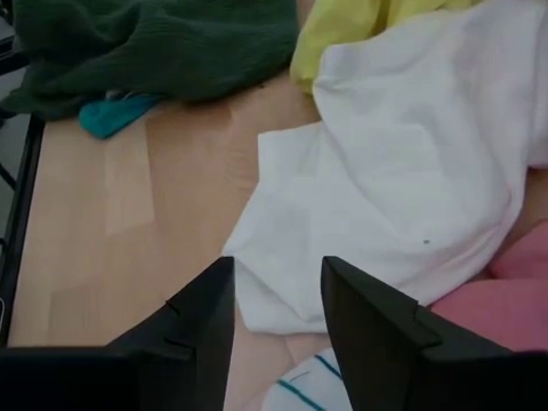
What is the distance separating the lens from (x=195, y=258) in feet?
0.859

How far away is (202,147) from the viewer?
13.15 inches

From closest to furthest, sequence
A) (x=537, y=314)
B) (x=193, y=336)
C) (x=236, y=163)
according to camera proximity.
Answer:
1. (x=193, y=336)
2. (x=537, y=314)
3. (x=236, y=163)

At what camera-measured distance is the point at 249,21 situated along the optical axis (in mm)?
416

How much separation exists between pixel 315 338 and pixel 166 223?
0.476 ft

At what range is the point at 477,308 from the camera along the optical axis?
0.192m

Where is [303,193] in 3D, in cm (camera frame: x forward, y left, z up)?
(24.5, -1.8, 0.8)

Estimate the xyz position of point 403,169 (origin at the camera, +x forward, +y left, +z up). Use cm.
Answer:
(23.0, -7.7, 2.2)

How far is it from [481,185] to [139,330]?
0.666 feet

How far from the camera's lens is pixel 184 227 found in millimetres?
281

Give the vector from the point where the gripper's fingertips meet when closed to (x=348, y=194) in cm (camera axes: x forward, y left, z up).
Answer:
(12.1, -4.4, 2.6)

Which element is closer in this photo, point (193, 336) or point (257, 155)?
point (193, 336)

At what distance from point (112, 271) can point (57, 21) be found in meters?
0.262

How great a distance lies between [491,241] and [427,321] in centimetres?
16.4

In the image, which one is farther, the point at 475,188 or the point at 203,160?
the point at 203,160

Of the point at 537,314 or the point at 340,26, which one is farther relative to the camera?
the point at 340,26

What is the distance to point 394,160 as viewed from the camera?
23.5cm

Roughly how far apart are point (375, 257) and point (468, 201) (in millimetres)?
58

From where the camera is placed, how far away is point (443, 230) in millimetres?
204

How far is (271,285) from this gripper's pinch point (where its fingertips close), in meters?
0.115

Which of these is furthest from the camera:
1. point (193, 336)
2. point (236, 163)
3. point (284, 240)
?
point (236, 163)

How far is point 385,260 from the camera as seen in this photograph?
0.682 ft

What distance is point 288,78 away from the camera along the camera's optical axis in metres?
0.377

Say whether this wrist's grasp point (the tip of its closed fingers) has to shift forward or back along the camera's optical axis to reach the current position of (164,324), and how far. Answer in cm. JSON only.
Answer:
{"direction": "back", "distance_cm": 4.5}

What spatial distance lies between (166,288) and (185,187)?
91 millimetres

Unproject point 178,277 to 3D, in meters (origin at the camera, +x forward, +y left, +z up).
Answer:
(0.254, 0.067, -0.051)

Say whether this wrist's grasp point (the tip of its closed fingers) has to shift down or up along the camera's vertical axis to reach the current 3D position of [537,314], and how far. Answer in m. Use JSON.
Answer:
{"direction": "down", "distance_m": 0.031}
